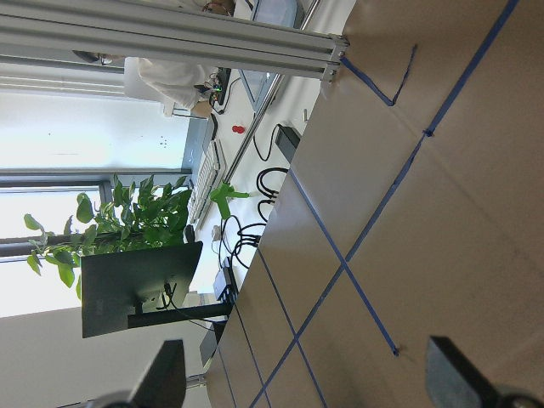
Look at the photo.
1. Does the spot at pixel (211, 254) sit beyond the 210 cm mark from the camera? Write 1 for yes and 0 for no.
0
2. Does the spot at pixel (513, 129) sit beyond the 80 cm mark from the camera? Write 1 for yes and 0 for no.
0
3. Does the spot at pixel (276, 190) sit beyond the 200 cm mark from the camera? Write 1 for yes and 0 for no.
0
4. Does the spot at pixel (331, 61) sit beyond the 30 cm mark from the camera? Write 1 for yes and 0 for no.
1
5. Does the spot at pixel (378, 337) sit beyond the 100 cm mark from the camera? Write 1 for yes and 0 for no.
0
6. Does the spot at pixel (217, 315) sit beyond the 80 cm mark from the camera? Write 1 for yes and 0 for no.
1
